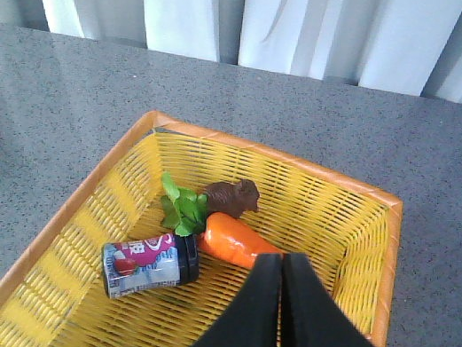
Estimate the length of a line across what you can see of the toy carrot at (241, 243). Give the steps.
Physical span ≈ 3.7 cm
Edge pixels: (232, 263), (249, 226)
Span in the image = √((249 − 232)² + (263 − 226)²) = 41 px
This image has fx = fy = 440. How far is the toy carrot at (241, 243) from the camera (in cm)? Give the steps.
Distance from the camera = focal length × physical span ÷ span in the image = 440 × 3.7 ÷ 41 = 39.7 cm
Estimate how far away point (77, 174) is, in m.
0.48
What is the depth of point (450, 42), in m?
0.61
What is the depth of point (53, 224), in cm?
35.6
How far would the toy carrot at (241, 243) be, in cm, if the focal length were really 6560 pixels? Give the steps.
Distance from the camera = focal length × physical span ÷ span in the image = 6560 × 3.7 ÷ 41 = 592.0 cm
